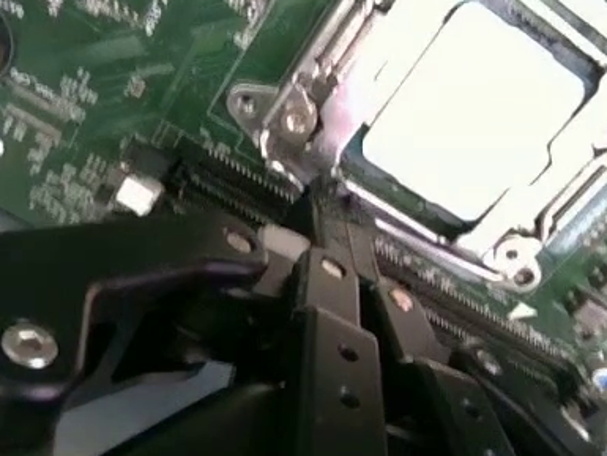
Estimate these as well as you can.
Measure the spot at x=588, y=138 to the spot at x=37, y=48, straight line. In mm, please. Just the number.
137

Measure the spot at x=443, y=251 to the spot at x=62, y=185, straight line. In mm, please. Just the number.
106

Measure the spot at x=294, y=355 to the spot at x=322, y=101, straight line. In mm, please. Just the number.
80

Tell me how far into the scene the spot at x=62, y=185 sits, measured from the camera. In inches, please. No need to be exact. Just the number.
7

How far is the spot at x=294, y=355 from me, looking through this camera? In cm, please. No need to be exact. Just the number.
9

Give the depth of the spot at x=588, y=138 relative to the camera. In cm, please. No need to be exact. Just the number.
16

